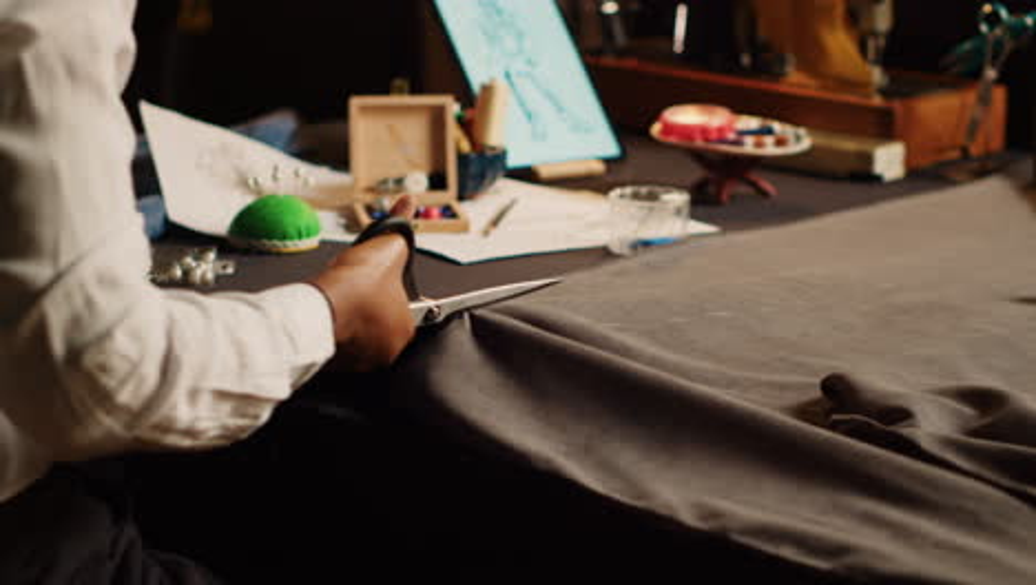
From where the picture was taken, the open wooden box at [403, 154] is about 1.956 m away.
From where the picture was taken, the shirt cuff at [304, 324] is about 1.406 m away.
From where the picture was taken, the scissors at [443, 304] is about 1.649 m away.
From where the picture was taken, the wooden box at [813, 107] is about 2.264 m away.
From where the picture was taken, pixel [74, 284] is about 1.292 m away.
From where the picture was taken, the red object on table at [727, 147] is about 2.033 m away.
